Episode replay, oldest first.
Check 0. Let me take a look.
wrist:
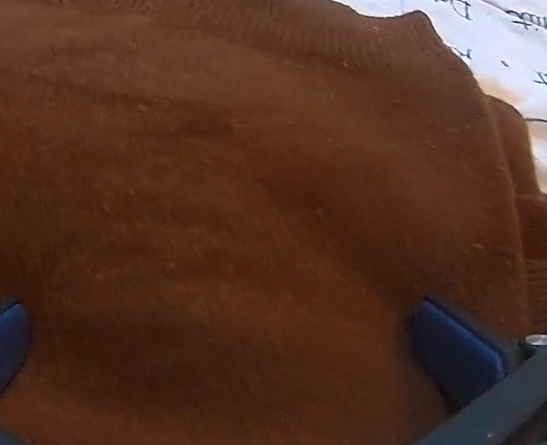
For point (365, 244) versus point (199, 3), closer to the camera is point (365, 244).
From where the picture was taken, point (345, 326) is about 14.9 cm away.
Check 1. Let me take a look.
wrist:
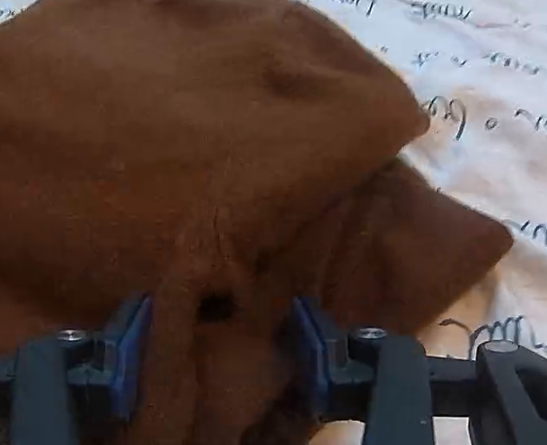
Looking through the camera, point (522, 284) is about 19.2 cm away.
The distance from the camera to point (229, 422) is 12.2 cm.
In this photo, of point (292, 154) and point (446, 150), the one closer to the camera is point (292, 154).
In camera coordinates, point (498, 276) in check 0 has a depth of 15.5 cm.
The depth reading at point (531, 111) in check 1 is 27.2 cm.
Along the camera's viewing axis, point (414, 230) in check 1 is 19.6 cm out.
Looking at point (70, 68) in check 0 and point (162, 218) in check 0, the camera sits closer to point (162, 218) in check 0.
